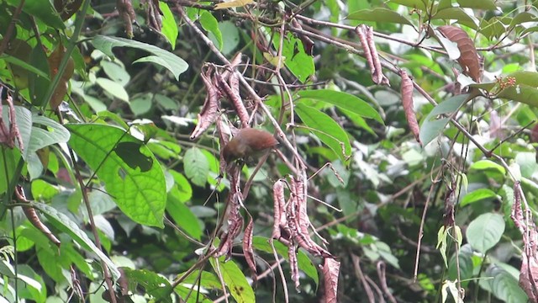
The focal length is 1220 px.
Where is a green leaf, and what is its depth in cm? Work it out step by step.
Position in the image: (123, 170)
Endpoints: (83, 124), (163, 225)
Span in pixels = sqrt((163 - 83)**2 + (225 - 124)**2) = 129 px
True span ~ 22.6 cm
Distance from the camera = focal length * true span / span in pixels = 1220 * 22.6 / 129 = 213.7 cm
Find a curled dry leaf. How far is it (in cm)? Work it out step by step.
Position in the image: (409, 104)
Endpoints: (402, 70), (419, 142)
Span in pixels = sqrt((419 - 402)**2 + (142 - 70)**2) = 74 px
True span ~ 12.2 cm
Distance from the camera = focal length * true span / span in pixels = 1220 * 12.2 / 74 = 201.1 cm
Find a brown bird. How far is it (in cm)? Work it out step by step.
Position in the image: (248, 144)
Endpoints: (223, 153), (273, 136)
Span in pixels = sqrt((273 - 223)**2 + (153 - 136)**2) = 53 px
True span ~ 7.7 cm
Distance from the camera = focal length * true span / span in pixels = 1220 * 7.7 / 53 = 177.2 cm
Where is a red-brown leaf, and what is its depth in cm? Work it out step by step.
Position in the image: (208, 107)
Endpoints: (199, 135), (210, 69)
Span in pixels = sqrt((210 - 199)**2 + (135 - 69)**2) = 67 px
True span ~ 10.2 cm
Distance from the camera = focal length * true span / span in pixels = 1220 * 10.2 / 67 = 185.7 cm
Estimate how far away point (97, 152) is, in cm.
210.3
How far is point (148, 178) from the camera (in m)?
2.136
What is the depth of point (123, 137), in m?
2.061
